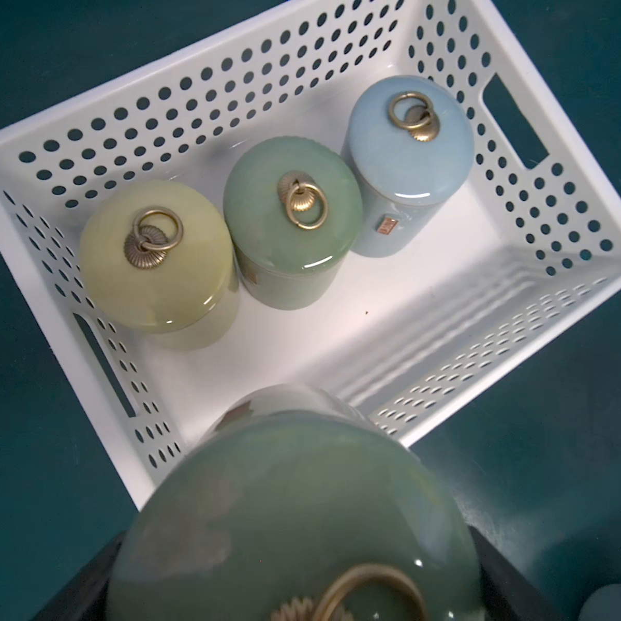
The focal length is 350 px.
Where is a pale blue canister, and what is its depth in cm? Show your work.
Position in the image: (410, 141)
Opposite edges: (353, 170), (472, 157)
Apparent size = √((472 - 353)² + (170 - 157)²) = 120 px
True size ≈ 7.3 cm
Distance = focal length · true size / apparent size = 350 · 7.3 / 120 = 21.3 cm
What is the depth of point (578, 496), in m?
0.283
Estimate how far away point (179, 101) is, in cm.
21.9
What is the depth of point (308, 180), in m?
0.185
